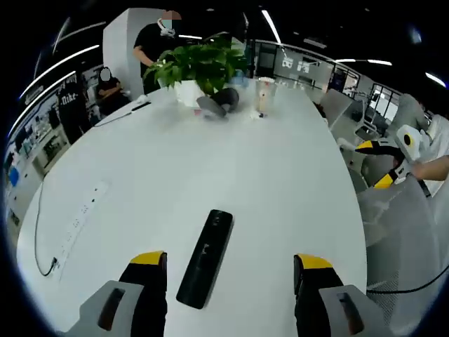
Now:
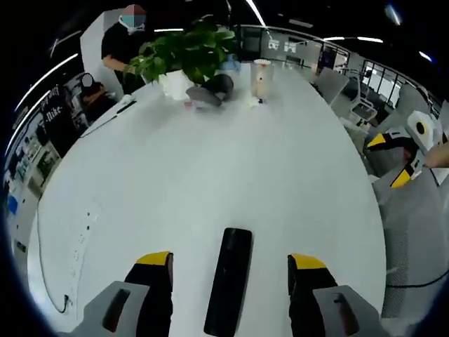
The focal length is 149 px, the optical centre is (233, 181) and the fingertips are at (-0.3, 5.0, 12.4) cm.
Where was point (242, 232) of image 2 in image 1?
[225, 214]
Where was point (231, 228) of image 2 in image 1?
[217, 210]
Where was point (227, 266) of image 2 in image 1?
[208, 240]
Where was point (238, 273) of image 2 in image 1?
[216, 247]
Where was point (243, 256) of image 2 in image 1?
[223, 233]
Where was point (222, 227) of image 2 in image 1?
[209, 211]
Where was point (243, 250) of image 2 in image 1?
[224, 228]
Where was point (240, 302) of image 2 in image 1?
[213, 273]
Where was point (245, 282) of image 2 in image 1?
[220, 255]
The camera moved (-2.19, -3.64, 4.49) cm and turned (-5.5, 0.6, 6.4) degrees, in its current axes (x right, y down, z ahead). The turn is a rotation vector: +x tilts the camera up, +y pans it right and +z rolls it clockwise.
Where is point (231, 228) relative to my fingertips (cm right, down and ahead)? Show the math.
In image 1: (217, 210)
Lens distortion: small
Corrected for the turn = (217, 210) rotated by (5.5, -0.6, -6.4) degrees = (218, 197)
Shift in y = 197 − 228 = -31 px
Pixels from centre = 197 − 181 = 16 px
Depth = (focal length × move down − pixels from centre × move ahead) / shift = (149 × (-3.64) − 16 × 4.49) / (-31) = (-542.36 − 71.84) / (-31) = -614.2 / (-31) = 19.8 cm
Right of the camera ≈ -0.2 cm
Down from the camera ≈ 6.4 cm
Offset = (right, down, depth) − fingertips = (-0.2, 6.4, 19.8) − (-0.3, 5.0, 12.4) = (0.1, 1.4, 7.4) cm
Between the fingers? no
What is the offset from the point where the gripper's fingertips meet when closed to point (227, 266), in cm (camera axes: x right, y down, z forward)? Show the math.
In image 1: (208, 240)
Lens distortion: too large to triangulate
Depth ≈ 16.0 cm
Right of the camera ≈ -0.7 cm
Down from the camera ≈ 10.3 cm
Offset = (right, down, depth) − fingertips = (-0.7, 10.3, 16.0) − (-0.3, 5.0, 12.4) = (-0.4, 5.3, 3.6) cm
Between the fingers? no
